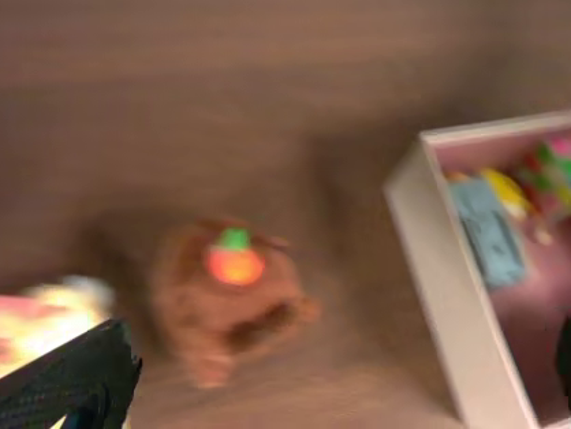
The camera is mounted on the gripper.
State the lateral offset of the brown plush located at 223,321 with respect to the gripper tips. 63 mm to the left
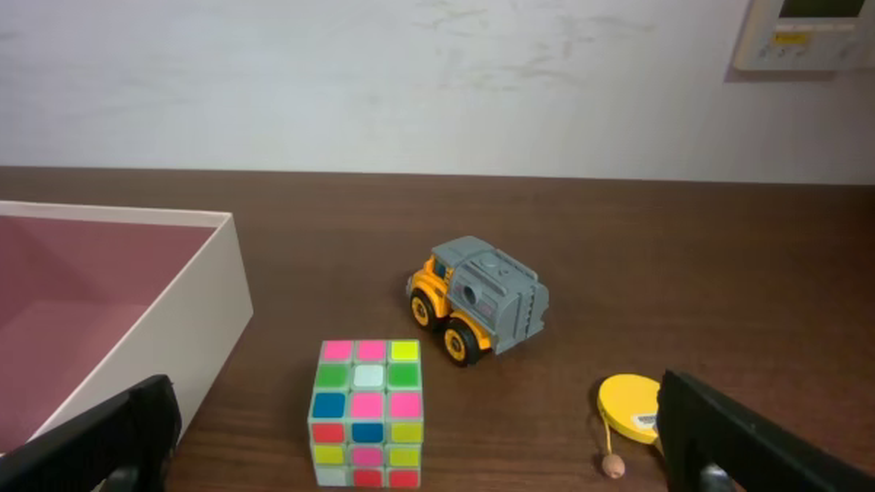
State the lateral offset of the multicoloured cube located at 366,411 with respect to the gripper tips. 20 mm to the left
